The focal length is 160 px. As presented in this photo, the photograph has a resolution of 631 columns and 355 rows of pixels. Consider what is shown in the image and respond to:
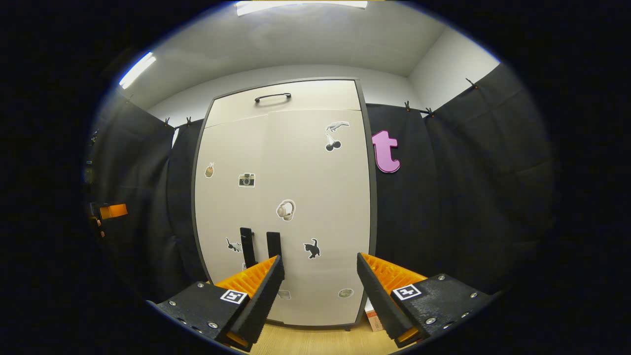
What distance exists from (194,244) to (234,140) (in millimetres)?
751

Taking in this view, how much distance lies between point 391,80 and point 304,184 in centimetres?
250.9

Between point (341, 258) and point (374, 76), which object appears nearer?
point (341, 258)

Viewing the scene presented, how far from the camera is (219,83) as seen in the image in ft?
5.415

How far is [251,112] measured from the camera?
1.295 feet

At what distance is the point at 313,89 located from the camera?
0.412 metres

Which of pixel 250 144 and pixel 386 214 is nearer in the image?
pixel 250 144

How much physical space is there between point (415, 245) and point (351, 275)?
0.679 metres

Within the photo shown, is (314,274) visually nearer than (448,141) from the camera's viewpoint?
Yes

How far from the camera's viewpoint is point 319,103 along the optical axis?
39.0cm

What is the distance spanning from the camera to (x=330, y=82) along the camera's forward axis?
1.376 feet

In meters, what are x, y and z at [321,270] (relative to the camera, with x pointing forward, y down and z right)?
(0.293, 0.220, 0.011)

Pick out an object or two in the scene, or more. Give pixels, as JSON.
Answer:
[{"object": "beige two-door shoe cabinet", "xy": [284, 206]}]

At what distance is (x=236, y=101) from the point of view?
414 millimetres

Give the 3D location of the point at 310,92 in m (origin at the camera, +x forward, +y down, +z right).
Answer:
(0.408, -0.303, -0.019)

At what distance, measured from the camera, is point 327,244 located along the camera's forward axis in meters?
0.298

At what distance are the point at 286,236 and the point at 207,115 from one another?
1.682ft

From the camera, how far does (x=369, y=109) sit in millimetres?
925
